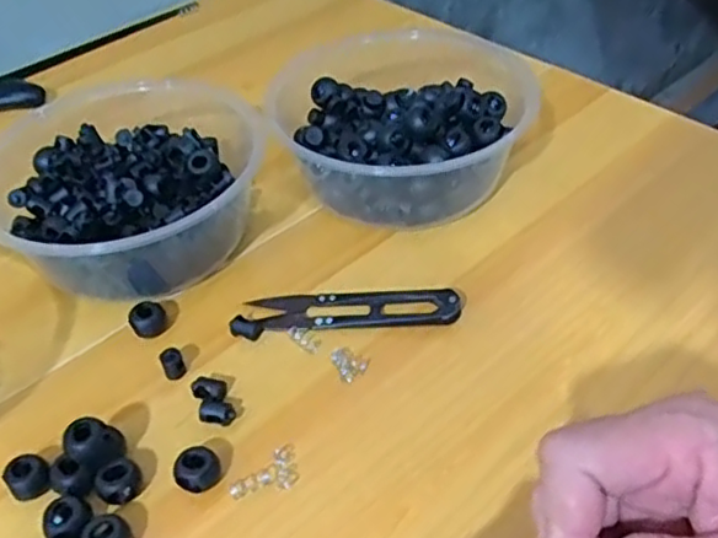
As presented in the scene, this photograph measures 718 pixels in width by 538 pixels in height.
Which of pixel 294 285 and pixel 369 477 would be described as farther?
pixel 294 285

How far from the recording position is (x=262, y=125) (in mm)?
385

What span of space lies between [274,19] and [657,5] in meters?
0.71

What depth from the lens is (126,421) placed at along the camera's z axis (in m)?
0.32

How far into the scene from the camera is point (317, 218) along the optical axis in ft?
1.34

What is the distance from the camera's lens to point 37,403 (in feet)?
1.09

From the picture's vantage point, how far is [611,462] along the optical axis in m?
0.19

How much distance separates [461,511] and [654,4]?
100.1 cm

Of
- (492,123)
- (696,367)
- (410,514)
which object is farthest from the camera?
(492,123)

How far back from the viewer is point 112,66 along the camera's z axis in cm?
54.9

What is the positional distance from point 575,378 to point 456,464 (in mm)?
68

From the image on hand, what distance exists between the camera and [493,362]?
1.092 feet

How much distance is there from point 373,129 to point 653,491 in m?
0.25

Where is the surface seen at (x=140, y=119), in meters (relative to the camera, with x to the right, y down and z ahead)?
(-0.134, -0.092, 0.464)

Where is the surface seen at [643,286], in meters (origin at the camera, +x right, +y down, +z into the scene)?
(0.134, 0.008, 0.355)

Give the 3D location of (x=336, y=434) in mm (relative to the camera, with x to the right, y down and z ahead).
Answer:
(-9, 68, 312)

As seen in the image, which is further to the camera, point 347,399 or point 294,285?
point 294,285

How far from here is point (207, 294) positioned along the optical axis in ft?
1.23

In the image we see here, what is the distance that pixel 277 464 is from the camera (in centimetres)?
30.0

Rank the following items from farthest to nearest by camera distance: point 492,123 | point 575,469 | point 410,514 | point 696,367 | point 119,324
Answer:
point 492,123
point 119,324
point 696,367
point 410,514
point 575,469

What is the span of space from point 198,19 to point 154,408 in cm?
37.6

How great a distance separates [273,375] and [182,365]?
0.135 ft

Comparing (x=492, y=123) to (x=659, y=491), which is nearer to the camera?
(x=659, y=491)
